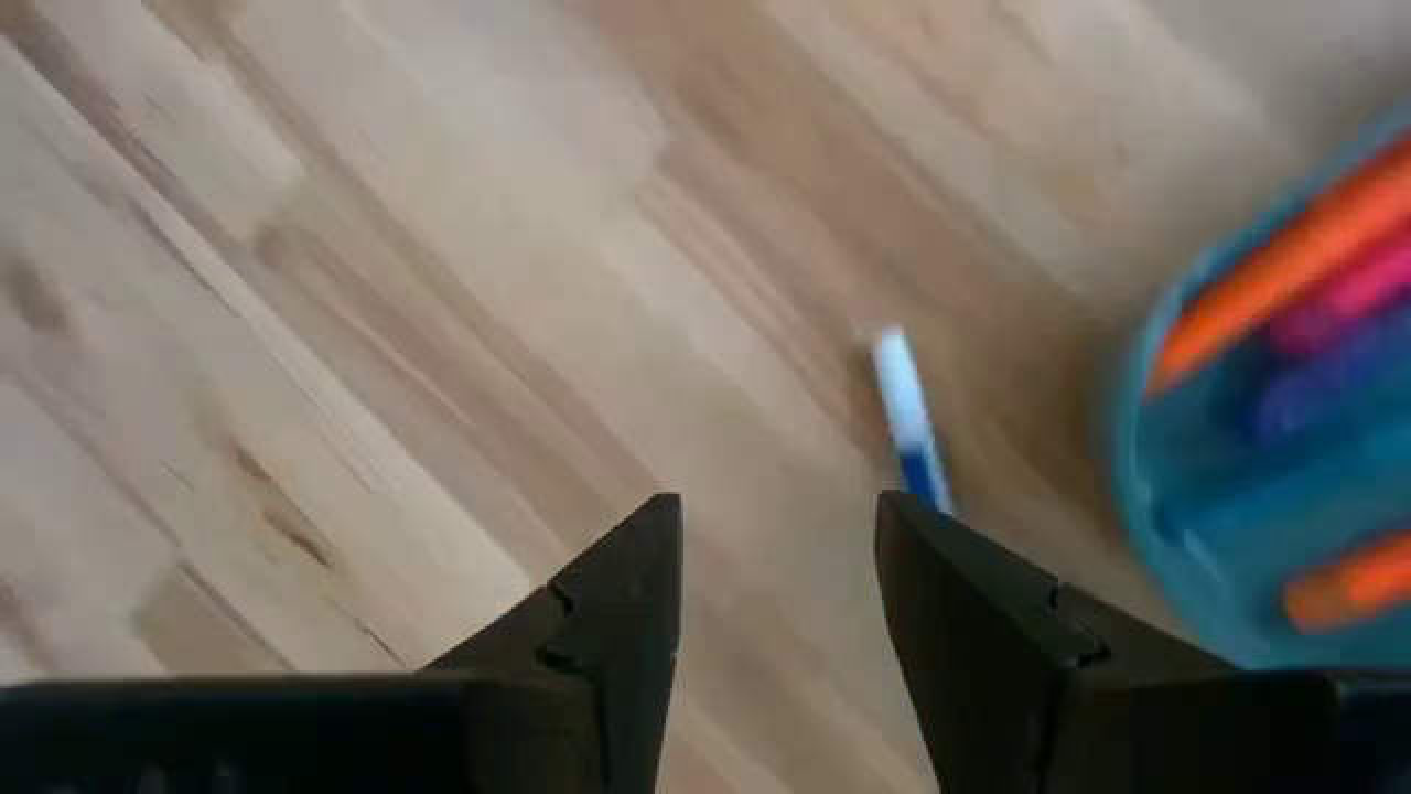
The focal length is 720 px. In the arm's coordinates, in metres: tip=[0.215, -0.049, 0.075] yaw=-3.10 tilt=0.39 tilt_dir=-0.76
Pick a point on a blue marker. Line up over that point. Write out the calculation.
Blue marker: pixel (907, 446)
Where the gripper would land: (849, 439)
Gap right in the picture ≈ 0.016 m
Gap up in the picture ≈ -0.002 m
Picture right, in the arm's axes = (cos(yaw), sin(yaw)) = (cos(-3.10), sin(-3.10)) = (-0.999, -0.042)
Picture up, in the arm's axes = (-sin(yaw), cos(yaw)) = (0.042, -0.999)
Move = gap right × picture right + gap up × picture up = 0.016 × (-0.999, -0.042) + (-0.002) × (0.042, -0.999) = (-0.016, 0.001) m
New position = tip + move = (0.215, -0.049) + (-0.016, 0.001) = (0.199, -0.048) m
Length of the move = √((-0.016)² + 0.001²) = 0.016 m
Lined up already (within 0.02 m)? 0.016 < 0.02, so yes
